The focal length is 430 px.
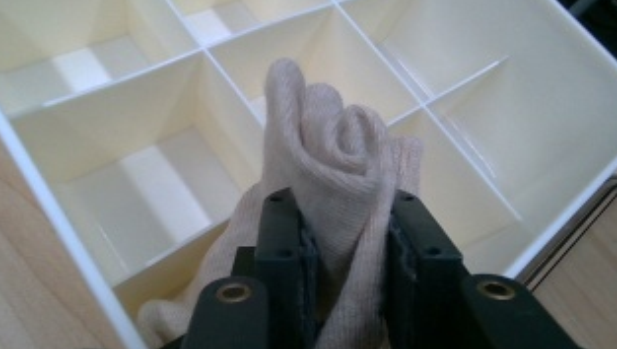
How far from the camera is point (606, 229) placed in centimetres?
23.6

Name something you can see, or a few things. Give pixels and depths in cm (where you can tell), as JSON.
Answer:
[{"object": "rolled beige cloth", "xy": [332, 164]}, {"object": "white divided tray", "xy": [574, 64], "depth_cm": 18.3}]

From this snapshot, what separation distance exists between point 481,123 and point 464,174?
68mm

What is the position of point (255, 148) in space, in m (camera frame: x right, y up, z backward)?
(-0.019, 0.009, -0.155)

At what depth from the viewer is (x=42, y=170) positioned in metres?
0.147

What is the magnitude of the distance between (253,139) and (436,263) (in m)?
0.096

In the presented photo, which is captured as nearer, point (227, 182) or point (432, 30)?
point (227, 182)

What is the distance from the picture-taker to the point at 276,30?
0.564 ft

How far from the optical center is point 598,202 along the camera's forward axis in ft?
0.788

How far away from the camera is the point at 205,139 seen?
185mm

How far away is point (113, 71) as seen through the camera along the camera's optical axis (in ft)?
0.620

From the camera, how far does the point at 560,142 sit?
0.195 meters

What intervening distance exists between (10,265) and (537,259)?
22.6 centimetres

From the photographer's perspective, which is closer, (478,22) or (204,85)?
(204,85)

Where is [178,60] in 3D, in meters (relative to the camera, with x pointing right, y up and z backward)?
(-0.044, 0.039, -0.146)

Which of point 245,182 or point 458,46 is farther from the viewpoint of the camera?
point 458,46

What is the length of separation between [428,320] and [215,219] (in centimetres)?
11.6

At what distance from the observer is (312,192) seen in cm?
8.7
